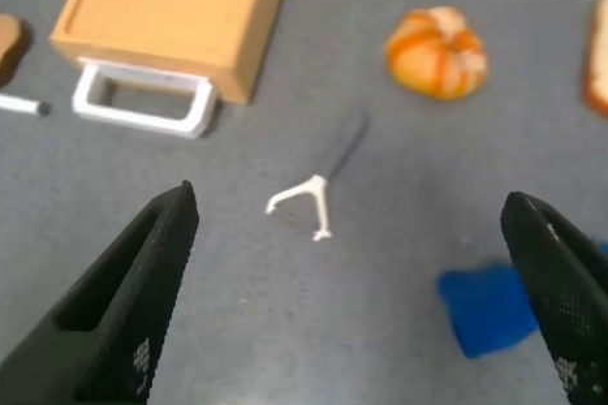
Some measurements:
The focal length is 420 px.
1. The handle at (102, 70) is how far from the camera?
~452 millimetres
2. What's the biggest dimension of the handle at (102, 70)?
~151 millimetres
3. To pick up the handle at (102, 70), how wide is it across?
~63 millimetres
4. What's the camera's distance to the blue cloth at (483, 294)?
~351 millimetres
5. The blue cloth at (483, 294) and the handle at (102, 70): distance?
~443 millimetres
